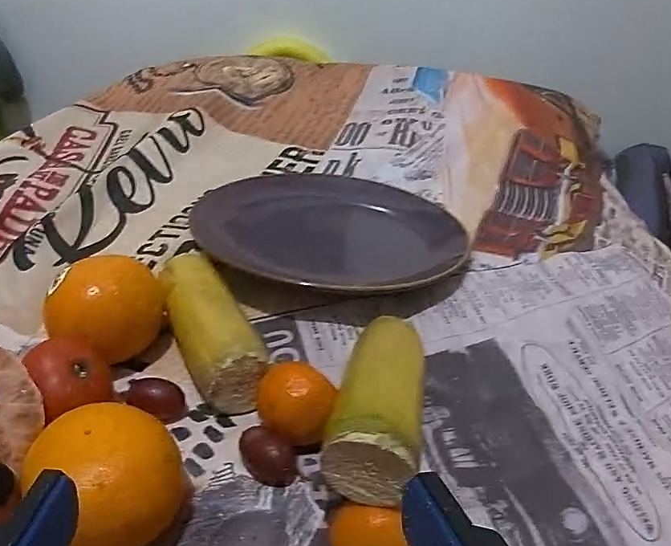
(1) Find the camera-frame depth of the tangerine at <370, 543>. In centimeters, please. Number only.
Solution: 15.3
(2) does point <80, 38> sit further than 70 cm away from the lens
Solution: yes
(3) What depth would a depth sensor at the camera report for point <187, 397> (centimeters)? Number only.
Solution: 22.7
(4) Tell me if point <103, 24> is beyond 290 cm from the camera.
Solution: no
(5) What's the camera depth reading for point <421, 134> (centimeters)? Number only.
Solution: 51.0
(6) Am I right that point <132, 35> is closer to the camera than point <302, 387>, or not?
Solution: no
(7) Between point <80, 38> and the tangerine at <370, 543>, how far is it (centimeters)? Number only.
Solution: 160.2
